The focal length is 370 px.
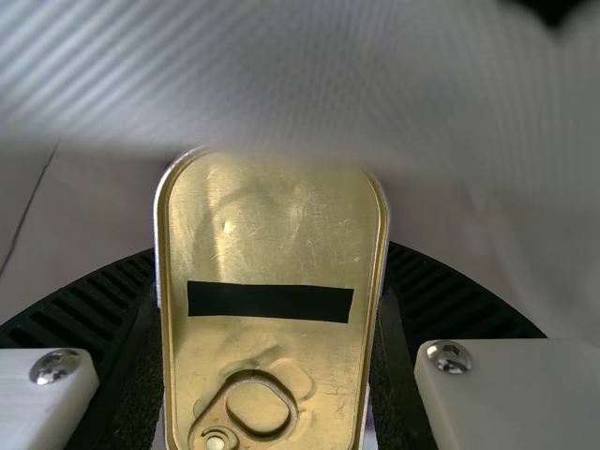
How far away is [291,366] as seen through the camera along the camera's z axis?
0.322 feet

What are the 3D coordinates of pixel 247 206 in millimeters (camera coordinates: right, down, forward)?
(-13, -4, 91)

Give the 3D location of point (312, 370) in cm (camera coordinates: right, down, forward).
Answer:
(0.3, 3.9, 9.9)

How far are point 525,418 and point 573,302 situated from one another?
205mm

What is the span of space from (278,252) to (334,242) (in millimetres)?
14

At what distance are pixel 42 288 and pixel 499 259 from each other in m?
0.249

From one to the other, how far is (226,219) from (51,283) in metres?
0.127

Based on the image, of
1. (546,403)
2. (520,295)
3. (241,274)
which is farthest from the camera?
(520,295)

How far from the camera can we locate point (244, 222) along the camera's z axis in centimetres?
9.2

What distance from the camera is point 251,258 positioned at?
0.306ft

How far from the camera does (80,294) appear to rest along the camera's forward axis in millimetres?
87

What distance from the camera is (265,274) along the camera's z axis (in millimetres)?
94

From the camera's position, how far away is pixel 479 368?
62 mm

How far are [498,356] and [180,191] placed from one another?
0.075m

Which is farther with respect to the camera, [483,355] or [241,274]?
[241,274]

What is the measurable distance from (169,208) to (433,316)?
2.61 inches

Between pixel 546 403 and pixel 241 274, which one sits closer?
pixel 546 403

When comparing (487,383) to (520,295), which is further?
(520,295)

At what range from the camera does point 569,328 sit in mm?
208

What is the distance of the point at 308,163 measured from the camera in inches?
3.56

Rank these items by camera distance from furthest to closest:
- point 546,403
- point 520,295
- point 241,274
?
point 520,295 → point 241,274 → point 546,403

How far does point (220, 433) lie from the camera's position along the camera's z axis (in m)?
0.098

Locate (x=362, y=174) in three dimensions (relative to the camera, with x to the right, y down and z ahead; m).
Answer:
(0.015, -0.012, 0.091)
